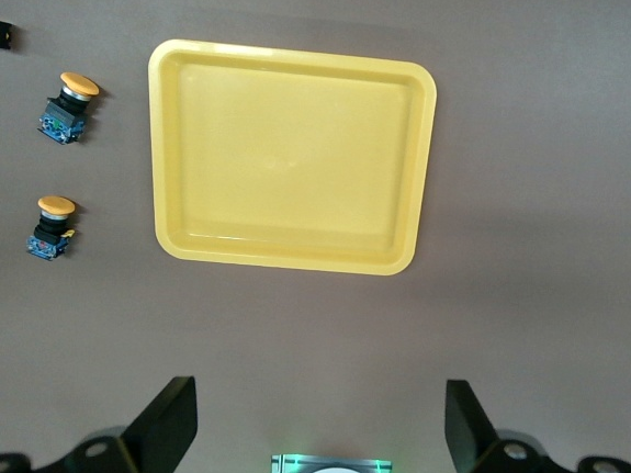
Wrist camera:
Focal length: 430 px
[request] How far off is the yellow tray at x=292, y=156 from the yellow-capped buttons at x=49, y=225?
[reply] 32.0 centimetres.
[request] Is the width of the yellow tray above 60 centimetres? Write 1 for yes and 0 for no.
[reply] 0
